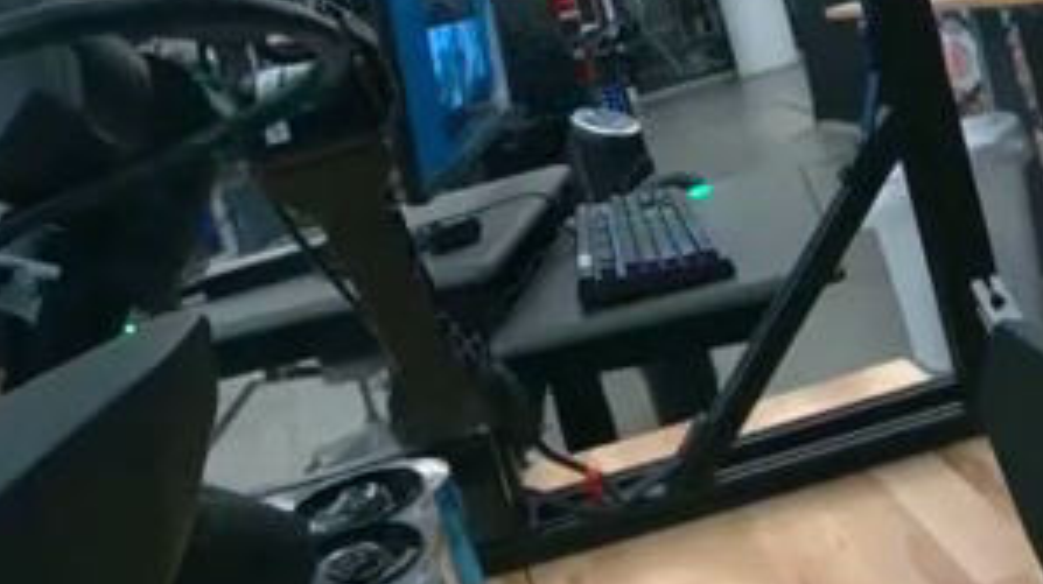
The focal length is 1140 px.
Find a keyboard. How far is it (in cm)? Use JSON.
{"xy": [649, 257], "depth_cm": 117.4}
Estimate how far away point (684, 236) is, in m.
1.23
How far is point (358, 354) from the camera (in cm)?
118.9
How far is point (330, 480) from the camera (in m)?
0.47
